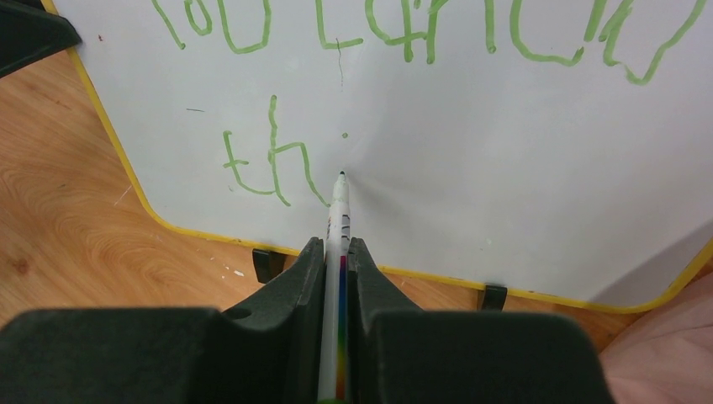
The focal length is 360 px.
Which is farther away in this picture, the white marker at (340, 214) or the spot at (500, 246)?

The spot at (500, 246)

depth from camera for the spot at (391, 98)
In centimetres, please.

17.0 cm

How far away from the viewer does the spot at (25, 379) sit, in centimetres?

3.1 cm

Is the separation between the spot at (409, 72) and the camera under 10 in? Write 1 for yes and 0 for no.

1

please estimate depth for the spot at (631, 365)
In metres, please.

0.176 m

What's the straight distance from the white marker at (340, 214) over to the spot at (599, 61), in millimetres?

121 mm

